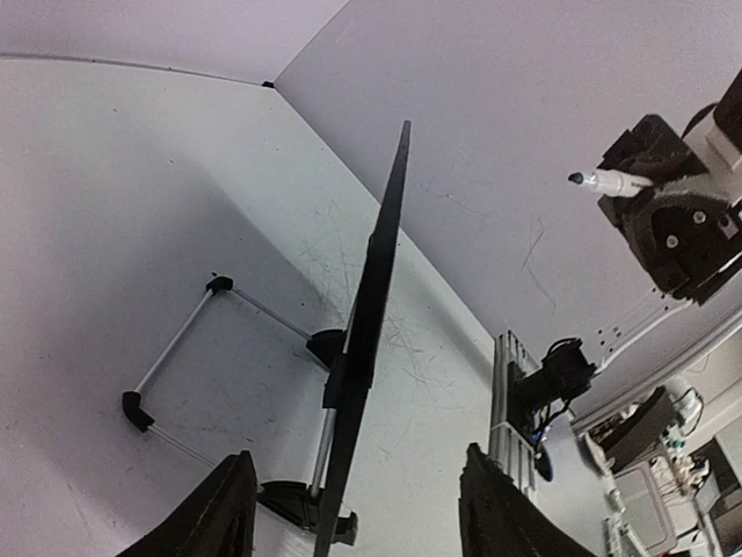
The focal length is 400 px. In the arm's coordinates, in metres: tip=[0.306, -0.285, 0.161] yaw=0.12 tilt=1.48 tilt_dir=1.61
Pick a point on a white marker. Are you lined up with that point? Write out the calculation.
White marker: at (609, 182)
Going straight down, the gripper lands at: (163, 551)
Offset right in the picture ≈ 0.027 m
Offset up in the picture ≈ 0.066 m
Picture right, in the arm's axes = (cos(yaw), sin(yaw)) = (cos(0.12), sin(0.12)) = (0.993, 0.120)
Picture up, in the arm's axes = (-sin(yaw), cos(yaw)) = (-0.120, 0.993)
Move = offset right × picture right + offset up × picture up = 0.027 × (0.993, 0.120) + 0.066 × (-0.120, 0.993) = (0.019, 0.069) m
Goal = tip + move = (0.306, -0.285) + (0.019, 0.069) = (0.325, -0.216) m
Distance to move = √(0.019² + 0.069²) = 0.072 m
Lined up (within 0.02 m)? 0.072 ≥ 0.02, so no
